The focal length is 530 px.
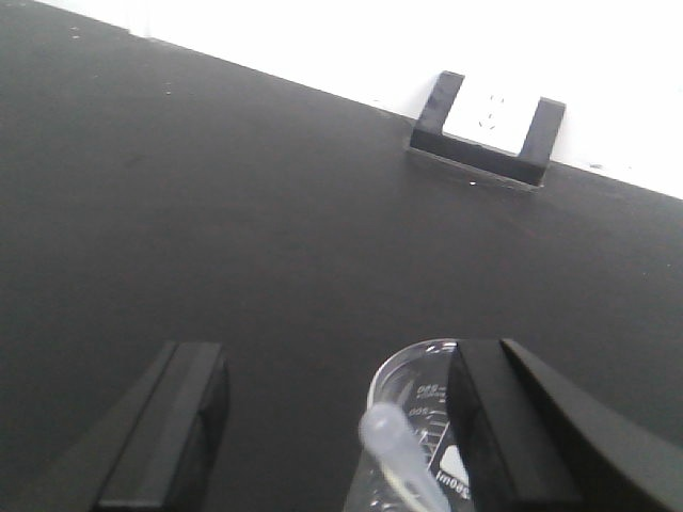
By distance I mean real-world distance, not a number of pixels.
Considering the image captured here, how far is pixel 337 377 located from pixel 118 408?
0.224 m

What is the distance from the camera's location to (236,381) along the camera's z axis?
0.952 feet

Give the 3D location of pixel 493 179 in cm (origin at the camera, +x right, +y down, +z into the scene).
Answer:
(16.3, -6.4, 56.6)

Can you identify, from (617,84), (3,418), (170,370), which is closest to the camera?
(170,370)

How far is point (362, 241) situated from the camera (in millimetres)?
427

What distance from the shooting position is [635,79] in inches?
22.19

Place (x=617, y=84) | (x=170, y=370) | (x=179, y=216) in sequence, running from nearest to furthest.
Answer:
(x=170, y=370) < (x=179, y=216) < (x=617, y=84)

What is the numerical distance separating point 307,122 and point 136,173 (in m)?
0.223

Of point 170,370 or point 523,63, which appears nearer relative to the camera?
point 170,370

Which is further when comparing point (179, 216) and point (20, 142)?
point (20, 142)

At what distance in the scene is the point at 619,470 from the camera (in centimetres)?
6.7

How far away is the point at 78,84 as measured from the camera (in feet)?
1.920

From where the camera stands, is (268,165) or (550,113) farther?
(550,113)

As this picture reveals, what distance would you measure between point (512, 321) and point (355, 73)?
16.45 inches

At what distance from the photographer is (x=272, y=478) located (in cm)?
24.8

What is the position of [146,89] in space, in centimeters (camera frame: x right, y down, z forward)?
(-22.4, -17.3, 60.9)

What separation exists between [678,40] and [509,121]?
0.577 ft

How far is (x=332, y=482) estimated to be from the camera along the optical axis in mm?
251

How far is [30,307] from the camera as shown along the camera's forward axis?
0.309m

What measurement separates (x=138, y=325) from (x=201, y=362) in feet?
0.755

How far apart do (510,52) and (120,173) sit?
17.03 inches

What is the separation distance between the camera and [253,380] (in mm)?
293

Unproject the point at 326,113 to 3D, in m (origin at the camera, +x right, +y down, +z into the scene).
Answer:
(-0.019, -0.153, 0.640)
